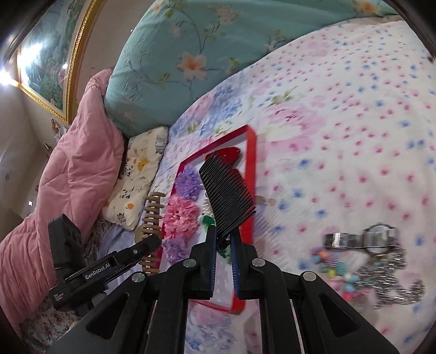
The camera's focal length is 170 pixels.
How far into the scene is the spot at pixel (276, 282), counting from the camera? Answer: approximately 6.1 cm
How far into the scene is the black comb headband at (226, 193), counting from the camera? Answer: approximately 15.0 cm
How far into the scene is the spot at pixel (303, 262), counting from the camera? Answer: approximately 15.3 cm
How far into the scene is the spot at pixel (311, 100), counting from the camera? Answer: approximately 24.2 cm
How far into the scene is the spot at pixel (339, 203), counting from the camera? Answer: approximately 15.1 cm
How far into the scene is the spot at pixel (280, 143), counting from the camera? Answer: approximately 24.5 cm
